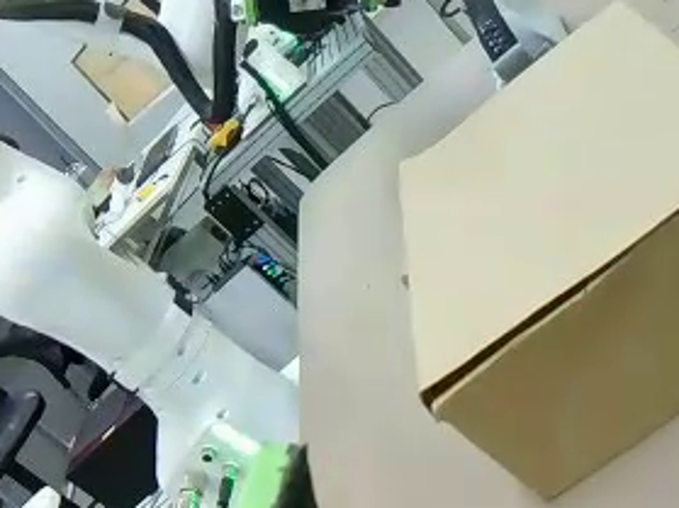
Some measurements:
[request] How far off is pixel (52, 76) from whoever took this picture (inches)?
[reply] 234 in
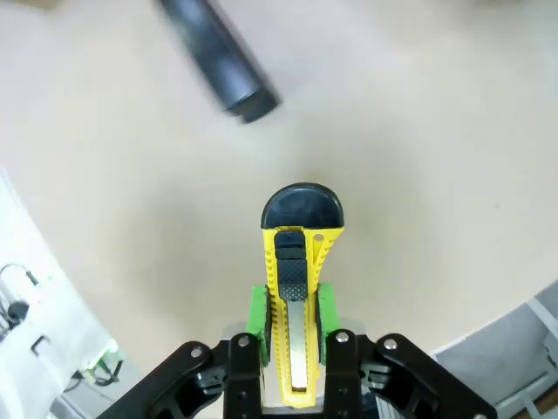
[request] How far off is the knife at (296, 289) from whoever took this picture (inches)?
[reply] 5 in
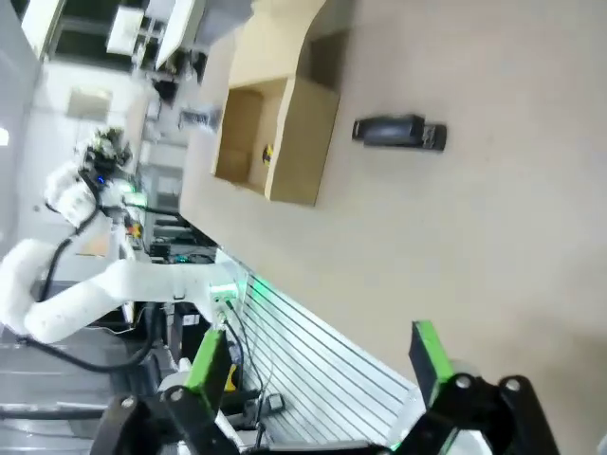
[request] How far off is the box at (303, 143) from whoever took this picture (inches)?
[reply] 19 in
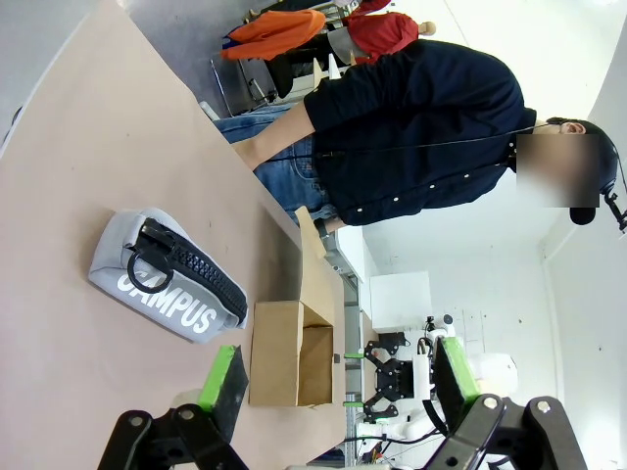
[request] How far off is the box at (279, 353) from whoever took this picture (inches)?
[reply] 23 in
